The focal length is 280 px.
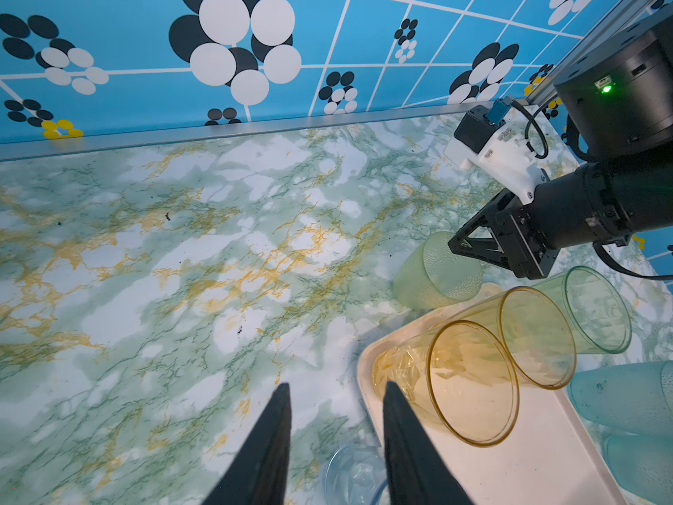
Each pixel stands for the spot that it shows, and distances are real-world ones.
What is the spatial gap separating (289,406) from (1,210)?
15.73 inches

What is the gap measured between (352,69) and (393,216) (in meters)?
0.234

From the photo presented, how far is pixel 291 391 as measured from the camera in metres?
0.318

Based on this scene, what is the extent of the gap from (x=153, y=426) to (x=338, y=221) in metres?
0.299

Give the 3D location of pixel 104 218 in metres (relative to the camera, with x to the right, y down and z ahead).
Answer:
(-0.264, -0.037, 0.316)

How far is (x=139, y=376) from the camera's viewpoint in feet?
0.920

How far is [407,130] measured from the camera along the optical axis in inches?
20.70

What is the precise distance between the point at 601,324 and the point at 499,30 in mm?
491

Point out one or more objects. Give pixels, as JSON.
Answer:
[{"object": "short frosted green glass", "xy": [434, 272]}]

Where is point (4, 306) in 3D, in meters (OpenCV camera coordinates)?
(-0.314, 0.047, 0.265)

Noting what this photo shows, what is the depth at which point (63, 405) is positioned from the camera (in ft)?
0.842

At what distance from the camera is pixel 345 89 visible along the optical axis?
476 mm

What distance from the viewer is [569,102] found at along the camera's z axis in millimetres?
197

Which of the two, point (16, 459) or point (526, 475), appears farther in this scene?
point (526, 475)

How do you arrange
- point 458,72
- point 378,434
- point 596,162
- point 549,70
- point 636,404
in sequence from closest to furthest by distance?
point 596,162, point 378,434, point 636,404, point 458,72, point 549,70

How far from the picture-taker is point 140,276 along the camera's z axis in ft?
1.012

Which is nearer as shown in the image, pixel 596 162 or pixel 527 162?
pixel 596 162

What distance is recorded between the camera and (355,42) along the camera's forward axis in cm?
40.6
